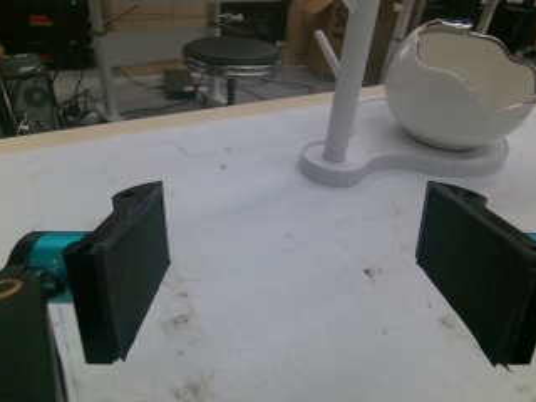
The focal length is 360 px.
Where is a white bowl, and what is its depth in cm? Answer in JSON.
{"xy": [461, 89], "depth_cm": 29.6}
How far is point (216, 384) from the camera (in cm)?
16.0
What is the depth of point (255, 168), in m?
0.320
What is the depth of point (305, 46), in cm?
261.9
